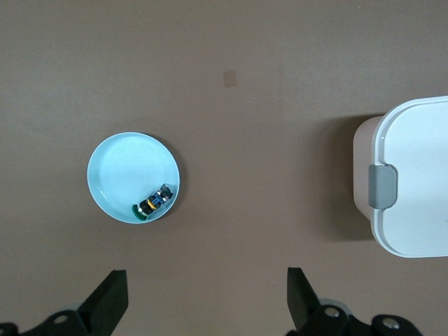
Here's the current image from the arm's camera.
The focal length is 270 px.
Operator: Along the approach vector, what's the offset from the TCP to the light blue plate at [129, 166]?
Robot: 38.7 centimeters in the pointing direction.
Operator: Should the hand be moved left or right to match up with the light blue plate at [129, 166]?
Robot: Hmm, left.
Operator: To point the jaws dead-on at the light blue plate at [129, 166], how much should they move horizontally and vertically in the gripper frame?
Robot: Move the gripper 18.5 centimeters left and 3.8 centimeters up.
